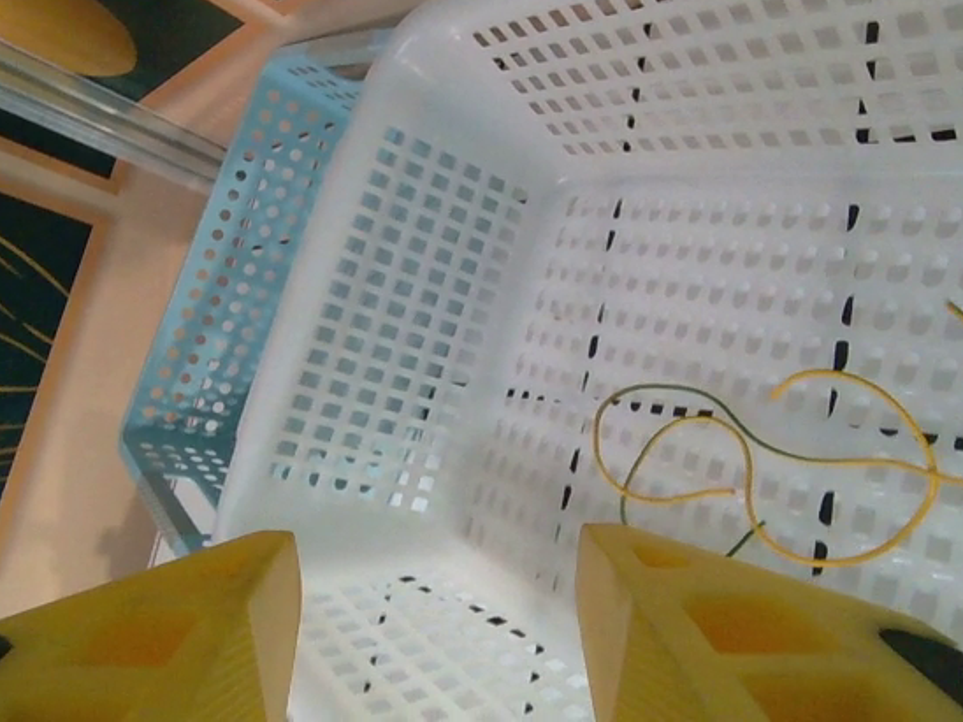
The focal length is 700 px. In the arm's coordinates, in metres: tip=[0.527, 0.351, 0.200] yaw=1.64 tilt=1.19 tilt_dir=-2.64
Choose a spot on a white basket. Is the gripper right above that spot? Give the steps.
White basket: pixel (438, 318)
Where the gripper would land: (885, 639)
Gap right in the picture ≈ -0.131 m
Gap up in the picture ≈ 0.145 m
Picture right, in the arm's axes = (cos(yaw), sin(yaw)) = (cos(1.64), sin(1.64)) = (-0.069, 0.998)
Picture up, in the arm's axes = (-sin(yaw), cos(yaw)) = (-0.998, -0.069)
Move = gap right × picture right + gap up × picture up = -0.131 × (-0.069, 0.998) + 0.145 × (-0.998, -0.069) = (-0.136, -0.141) m
New position = tip + move = (0.527, 0.351) + (-0.136, -0.141) = (0.391, 0.210) m
Length of the move = √((-0.136)² + (-0.141)²) = 0.196 m
Lined up (within 0.02 m)? 0.196 ≥ 0.02, so no
